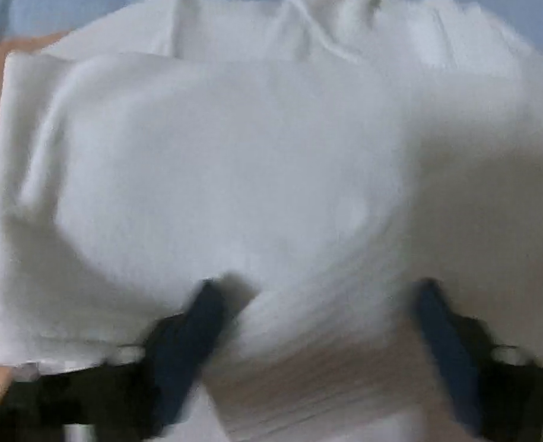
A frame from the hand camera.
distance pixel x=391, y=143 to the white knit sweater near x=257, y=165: 65 mm
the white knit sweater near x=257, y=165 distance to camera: 152 mm
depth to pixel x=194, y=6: 168 mm
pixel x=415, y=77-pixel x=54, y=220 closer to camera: pixel x=54, y=220
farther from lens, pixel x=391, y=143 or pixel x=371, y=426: pixel x=391, y=143
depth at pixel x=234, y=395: 123 mm
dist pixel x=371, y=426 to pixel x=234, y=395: 54 mm
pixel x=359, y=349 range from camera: 132 mm
